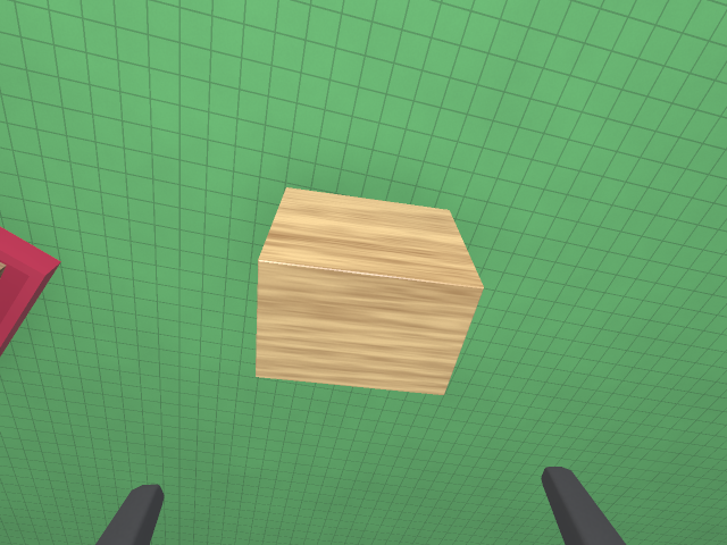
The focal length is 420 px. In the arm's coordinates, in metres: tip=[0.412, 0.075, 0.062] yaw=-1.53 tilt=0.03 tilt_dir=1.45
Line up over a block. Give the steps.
Block: pixel (362, 293)
Spot straight below the gripper: (356, 317)
Error right in the image ≈ 0.002 m
Error up in the image ≈ 0.012 m
Image right, in the arm's axes = (cos(yaw), sin(yaw)) = (cos(-1.53), sin(-1.53)) = (0.041, -0.999)
Image up, in the arm's axes = (-sin(yaw), cos(yaw)) = (0.999, 0.041)
Move = error right · image right + error up · image up = 0.002 · (0.041, -0.999) + 0.012 · (0.999, 0.041) = (0.012, -0.002) m
Target = tip + move = (0.412, 0.075) + (0.012, -0.002) = (0.424, 0.073) m
Distance to move = √(0.012² + (-0.002)²) = 0.012 m
Lined up before moving (within 0.02 m)? 0.012 < 0.02, so yes
